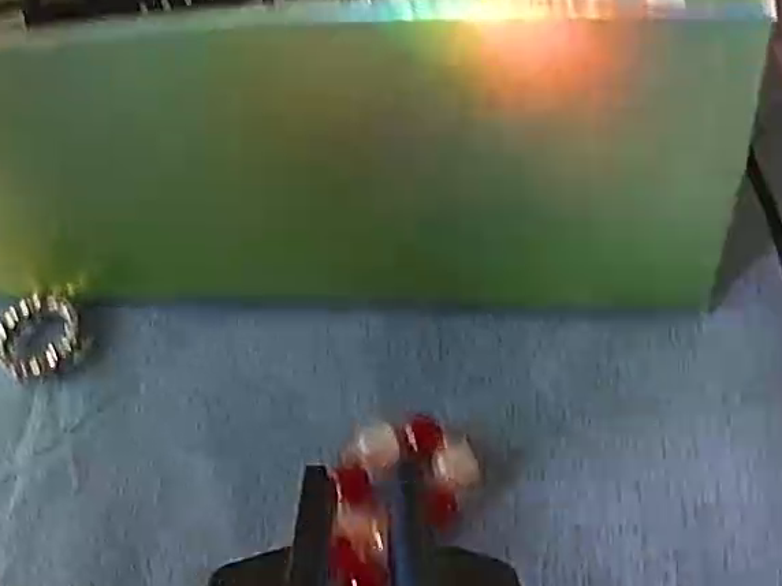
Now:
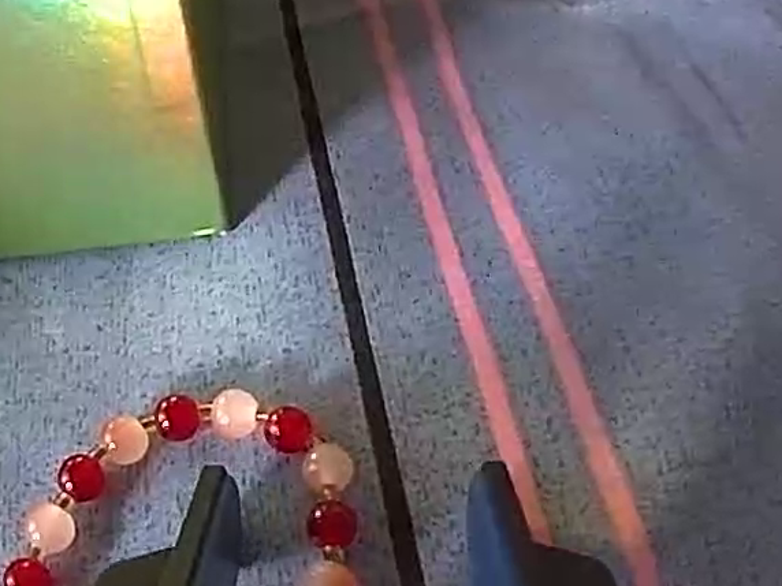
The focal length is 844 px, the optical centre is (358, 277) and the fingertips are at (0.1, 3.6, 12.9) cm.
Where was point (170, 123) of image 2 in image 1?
[691, 216]
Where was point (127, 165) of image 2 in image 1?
[630, 244]
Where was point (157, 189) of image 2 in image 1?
[656, 268]
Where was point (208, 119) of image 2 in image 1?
[732, 220]
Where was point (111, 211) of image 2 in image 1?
[600, 280]
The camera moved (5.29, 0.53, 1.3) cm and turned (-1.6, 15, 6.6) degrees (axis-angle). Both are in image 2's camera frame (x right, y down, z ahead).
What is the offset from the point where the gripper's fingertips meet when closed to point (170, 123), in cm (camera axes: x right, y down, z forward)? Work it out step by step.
In image 1: (691, 216)
Lens distortion: too large to triangulate
Depth by eye ~ 13.8 cm
Right of the camera ~ -3.2 cm
Down from the camera ~ -2.6 cm
From the fingertips = (right, down, depth) - fingertips = (-3.2, -2.6, 13.8) - (0.1, 3.6, 12.9) = (-3.3, -6.2, 0.9) cm
Between the fingers? no
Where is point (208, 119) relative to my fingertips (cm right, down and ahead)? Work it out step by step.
In image 1: (732, 220)
Lens distortion: too large to triangulate
Depth by eye ~ 14.0 cm
Right of the camera = (x - centre x) * depth / focal length = (208 - 358) * 14.0 / 844 = -2.5 cm
Down from the camera = (y - centre y) * depth / focal length = (119 - 277) * 14.0 / 844 = -2.6 cm
From the fingertips = (right, down, depth) - fingertips = (-2.5, -2.6, 14.0) - (0.1, 3.6, 12.9) = (-2.6, -6.2, 1.1) cm
Between the fingers? no
